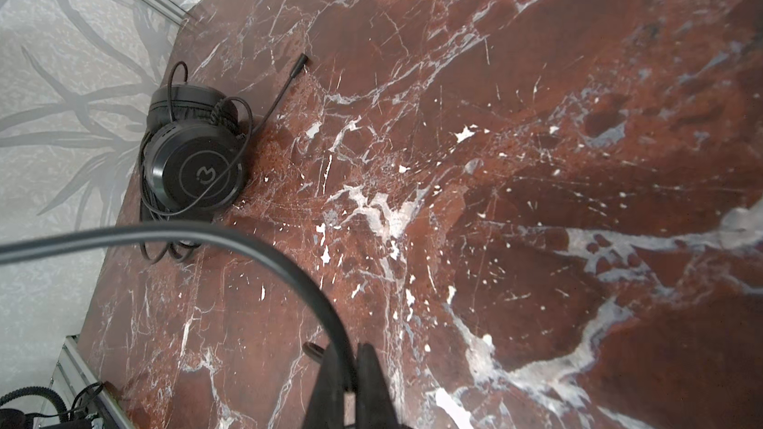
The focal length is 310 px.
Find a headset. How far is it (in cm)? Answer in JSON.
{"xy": [196, 139], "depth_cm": 31.3}
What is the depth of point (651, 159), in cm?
15.2
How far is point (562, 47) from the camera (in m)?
0.192
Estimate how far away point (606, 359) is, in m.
0.142
